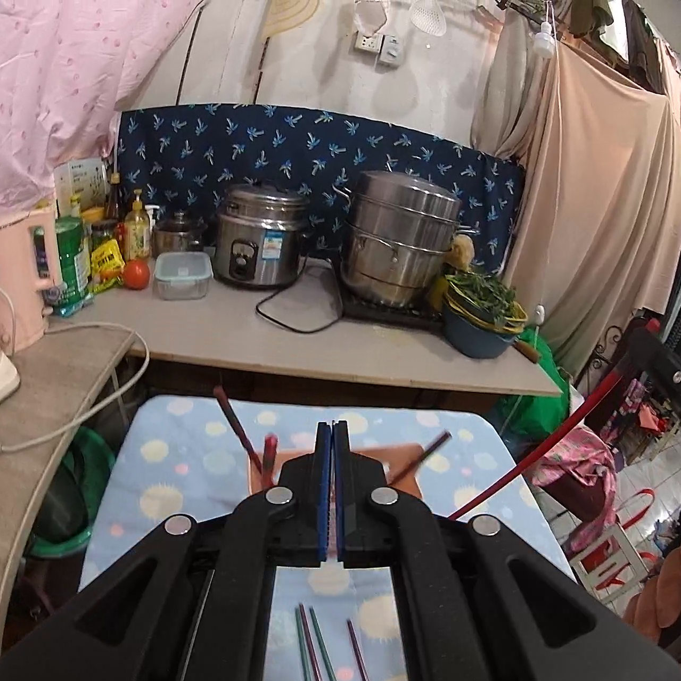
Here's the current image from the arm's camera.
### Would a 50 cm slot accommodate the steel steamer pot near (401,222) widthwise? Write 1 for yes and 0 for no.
1

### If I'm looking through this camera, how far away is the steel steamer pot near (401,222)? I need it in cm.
68.9 cm or so.

